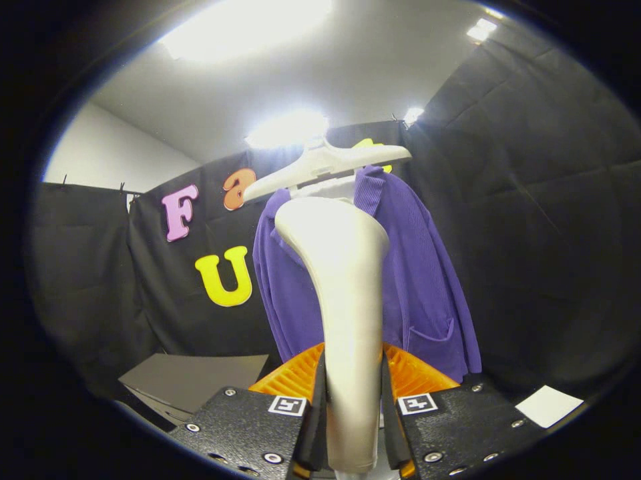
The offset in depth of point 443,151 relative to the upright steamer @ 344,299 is 27 inches.
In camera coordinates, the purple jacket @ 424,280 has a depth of 13 inches.
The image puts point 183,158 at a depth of 93 inches.
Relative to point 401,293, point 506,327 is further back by 8 inches.
